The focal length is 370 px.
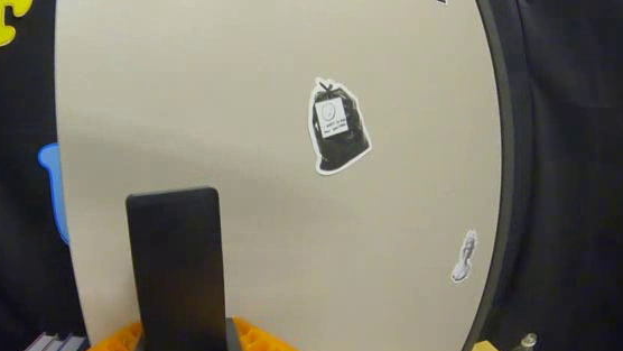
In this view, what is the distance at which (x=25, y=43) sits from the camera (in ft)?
1.82

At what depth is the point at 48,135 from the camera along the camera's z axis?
0.60 metres

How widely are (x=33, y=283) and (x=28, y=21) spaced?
67.6cm

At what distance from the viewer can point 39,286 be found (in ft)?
1.95

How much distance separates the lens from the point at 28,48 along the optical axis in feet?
1.84

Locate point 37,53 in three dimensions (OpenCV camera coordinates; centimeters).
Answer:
(-55.1, -30.3, 56.9)

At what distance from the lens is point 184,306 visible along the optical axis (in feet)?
0.34

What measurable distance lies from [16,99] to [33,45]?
143 mm

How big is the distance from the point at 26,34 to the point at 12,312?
736mm

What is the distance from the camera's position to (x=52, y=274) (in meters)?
0.60

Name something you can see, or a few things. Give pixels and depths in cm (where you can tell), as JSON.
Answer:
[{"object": "pale cabinet door", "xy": [253, 85]}, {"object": "dark upright handle", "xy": [177, 310], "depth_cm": 10.1}]

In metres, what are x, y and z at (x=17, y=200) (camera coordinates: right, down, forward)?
(-0.595, 0.065, 0.578)

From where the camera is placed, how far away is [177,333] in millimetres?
101

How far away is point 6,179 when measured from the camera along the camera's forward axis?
1.861 feet
